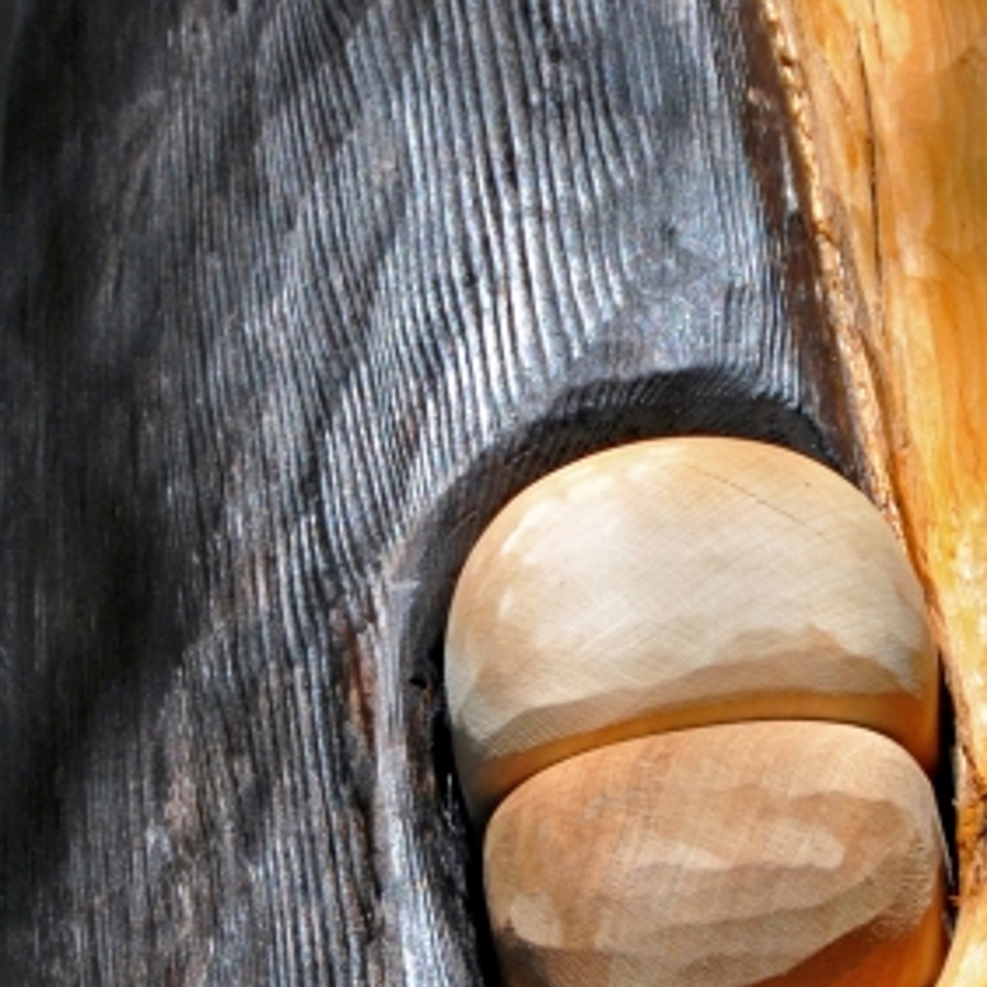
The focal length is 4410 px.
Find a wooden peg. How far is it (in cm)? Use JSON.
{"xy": [680, 610], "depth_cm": 83.2}
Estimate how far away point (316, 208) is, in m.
0.90
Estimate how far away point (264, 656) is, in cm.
87.8
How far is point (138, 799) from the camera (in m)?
0.90
